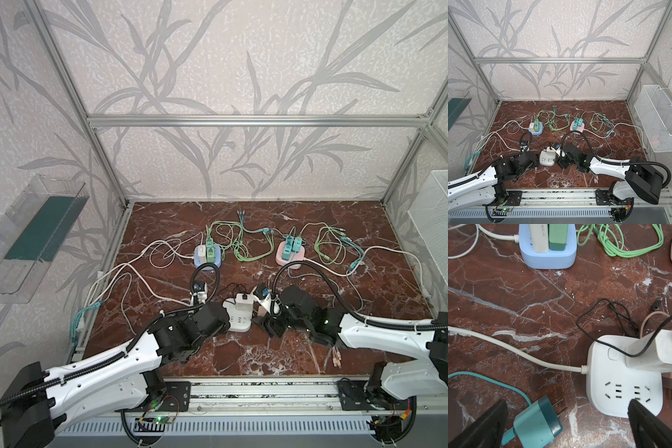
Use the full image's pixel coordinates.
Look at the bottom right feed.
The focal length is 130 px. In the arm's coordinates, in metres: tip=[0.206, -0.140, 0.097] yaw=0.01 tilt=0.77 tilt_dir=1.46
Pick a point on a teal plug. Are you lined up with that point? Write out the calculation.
Teal plug: at (536, 423)
Where the gripper would land if it went straight down: (559, 393)
Gap right in the image ≈ -0.027 m
Gap up in the image ≈ -0.027 m
Image right, in the arm's axes = (cos(yaw), sin(yaw)) = (cos(0.01), sin(0.01)) = (1.000, 0.010)
Image up, in the arm's axes = (-sin(yaw), cos(yaw)) = (-0.010, 1.000)
Move = gap right × image right + gap up × image up = -0.027 × (1.000, 0.010) + (-0.027) × (-0.010, 1.000) = (-0.027, -0.027) m
Goal = tip + move = (0.206, -0.140) + (-0.027, -0.027) = (0.179, -0.167) m
Distance to move = √((-0.027)² + (-0.027)²) = 0.038 m
Lined up (within 0.02 m)? 0.038 ≥ 0.02, so no
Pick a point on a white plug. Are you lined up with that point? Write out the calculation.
White plug: at (666, 352)
Where the gripper would land if it went straight down: (559, 393)
Gap right in the image ≈ 0.095 m
Gap up in the image ≈ 0.040 m
Image right, in the arm's axes = (cos(yaw), sin(yaw)) = (cos(0.01), sin(0.01)) = (1.000, 0.010)
Image up, in the arm's axes = (-sin(yaw), cos(yaw)) = (-0.010, 1.000)
Move = gap right × image right + gap up × image up = 0.095 × (1.000, 0.010) + 0.040 × (-0.010, 1.000) = (0.095, 0.041) m
Goal = tip + move = (0.206, -0.140) + (0.095, 0.041) = (0.301, -0.099) m
Distance to move = √(0.095² + 0.041²) = 0.103 m
Lined up (within 0.02 m)? 0.103 ≥ 0.02, so no
